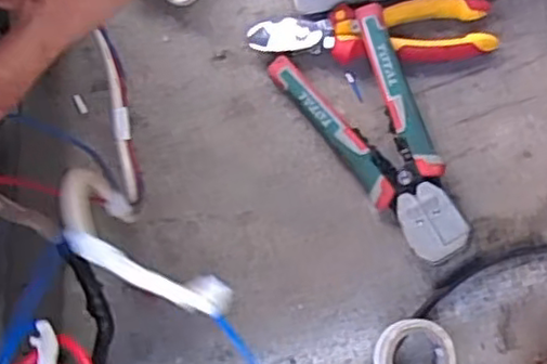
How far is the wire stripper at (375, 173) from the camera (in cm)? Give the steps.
Edges: (364, 5), (443, 263)
True size ~ 20.6 cm
Size in pixels = sqrt((443 - 364)**2 + (263 - 5)**2) = 270 px
Focal length ~ 730 px
Depth = focal length * true size / size in pixels = 730 * 20.6 / 270 = 55.7 cm
